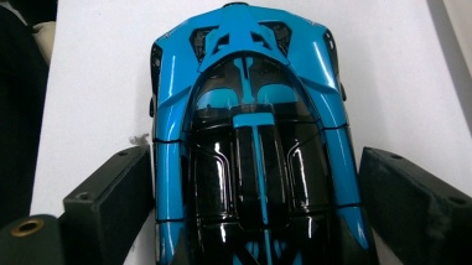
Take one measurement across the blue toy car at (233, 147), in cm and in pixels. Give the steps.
Real size ≈ 5.5 cm
Opposite edges: (154, 150), (349, 143)
Apparent size = √((349 − 154)² + (150 − 143)²) = 195 px
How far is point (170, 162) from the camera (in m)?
0.073
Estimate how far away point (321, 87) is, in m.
0.087
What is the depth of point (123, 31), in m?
0.132
